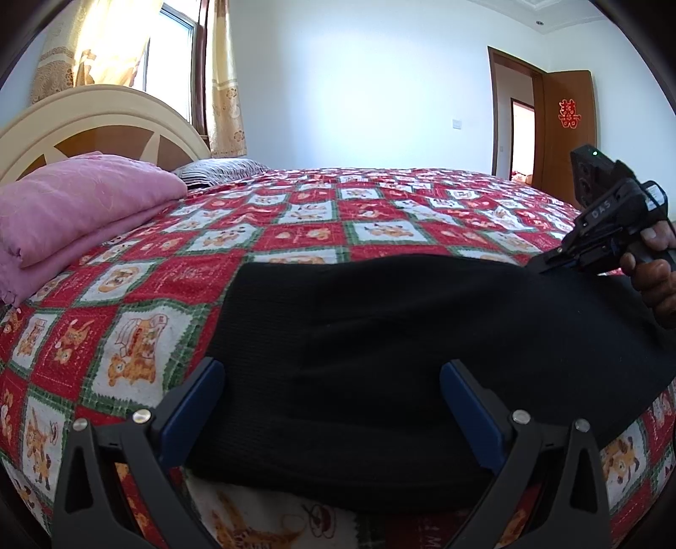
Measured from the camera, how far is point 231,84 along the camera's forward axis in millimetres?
1293

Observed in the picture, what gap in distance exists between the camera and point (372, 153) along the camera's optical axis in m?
2.112

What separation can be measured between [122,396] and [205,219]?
35.2 cm

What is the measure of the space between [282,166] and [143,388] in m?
2.410

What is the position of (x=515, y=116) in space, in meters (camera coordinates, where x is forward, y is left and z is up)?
(2.934, -3.307, 3.060)

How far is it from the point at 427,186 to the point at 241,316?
0.720 meters

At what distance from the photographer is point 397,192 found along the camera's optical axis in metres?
0.536

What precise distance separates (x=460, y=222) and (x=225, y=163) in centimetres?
111.7

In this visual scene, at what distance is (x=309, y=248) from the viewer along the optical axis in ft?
0.816

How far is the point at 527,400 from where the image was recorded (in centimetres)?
8.7

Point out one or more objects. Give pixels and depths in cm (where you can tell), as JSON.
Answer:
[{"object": "folded pink quilt", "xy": [76, 207]}, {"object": "cream headboard", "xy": [93, 123]}, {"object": "black pants", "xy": [380, 338], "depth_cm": 11.9}, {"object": "open wooden door", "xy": [566, 127]}, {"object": "grey pillow", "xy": [216, 171], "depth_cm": 97.0}]

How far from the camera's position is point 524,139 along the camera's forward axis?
304.8cm

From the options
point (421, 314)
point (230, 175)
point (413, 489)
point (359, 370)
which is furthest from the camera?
point (230, 175)

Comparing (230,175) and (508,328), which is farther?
(230,175)

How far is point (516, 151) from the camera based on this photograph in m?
3.286

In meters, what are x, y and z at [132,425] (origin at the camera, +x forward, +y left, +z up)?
(0.052, 0.060, -0.042)

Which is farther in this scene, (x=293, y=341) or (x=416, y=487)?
(x=293, y=341)

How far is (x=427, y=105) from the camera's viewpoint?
183.8 cm
